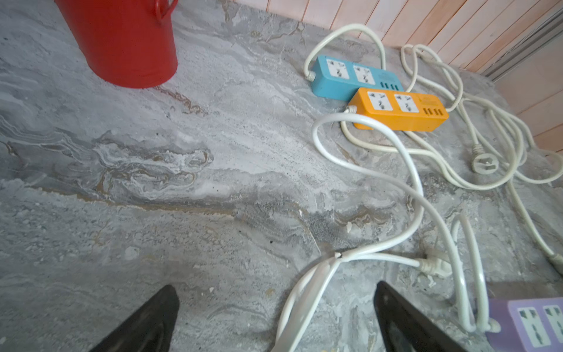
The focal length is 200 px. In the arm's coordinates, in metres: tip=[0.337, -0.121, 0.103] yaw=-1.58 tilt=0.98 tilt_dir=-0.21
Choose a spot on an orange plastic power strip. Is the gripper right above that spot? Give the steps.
Orange plastic power strip: at (409, 111)
Spot straight below the gripper: (245, 291)
Gap right in the image ≈ 0.224 m
Gap up in the image ≈ 0.224 m
Image right, in the arm's axes = (cos(yaw), sin(yaw)) = (cos(-1.58), sin(-1.58)) = (-0.009, -1.000)
Image up, in the arm's axes = (-sin(yaw), cos(yaw)) = (1.000, -0.009)
Move = gap right * image right + gap up * image up = 0.224 * (-0.009, -1.000) + 0.224 * (1.000, -0.009) = (0.222, -0.226) m
Goal = tip + move = (0.337, -0.121) + (0.222, -0.226) = (0.559, -0.347) m
Length of the move = sqrt(0.222^2 + (-0.226)^2) = 0.317 m
Lined up (within 0.02 m)? 0.317 >= 0.02, so no
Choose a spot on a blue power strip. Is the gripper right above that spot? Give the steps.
Blue power strip: at (341, 76)
Spot straight below the gripper: (245, 291)
Gap right in the image ≈ 0.117 m
Gap up in the image ≈ 0.265 m
Image right, in the arm's axes = (cos(yaw), sin(yaw)) = (cos(-1.58), sin(-1.58)) = (-0.009, -1.000)
Image up, in the arm's axes = (-sin(yaw), cos(yaw)) = (1.000, -0.009)
Move = gap right * image right + gap up * image up = 0.117 * (-0.009, -1.000) + 0.265 * (1.000, -0.009) = (0.264, -0.119) m
Goal = tip + move = (0.337, -0.121) + (0.264, -0.119) = (0.601, -0.240) m
Length of the move = sqrt(0.264^2 + (-0.119)^2) = 0.290 m
Lined up (within 0.02 m)? 0.290 >= 0.02, so no
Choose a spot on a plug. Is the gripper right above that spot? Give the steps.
Plug: at (485, 160)
Spot straight below the gripper: (245, 291)
Gap right in the image ≈ 0.396 m
Gap up in the image ≈ 0.187 m
Image right, in the arm's axes = (cos(yaw), sin(yaw)) = (cos(-1.58), sin(-1.58)) = (-0.009, -1.000)
Image up, in the arm's axes = (-sin(yaw), cos(yaw)) = (1.000, -0.009)
Move = gap right * image right + gap up * image up = 0.396 * (-0.009, -1.000) + 0.187 * (1.000, -0.009) = (0.183, -0.398) m
Goal = tip + move = (0.337, -0.121) + (0.183, -0.398) = (0.520, -0.519) m
Length of the move = sqrt(0.183^2 + (-0.398)^2) = 0.438 m
Lined up (within 0.02 m)? 0.438 >= 0.02, so no
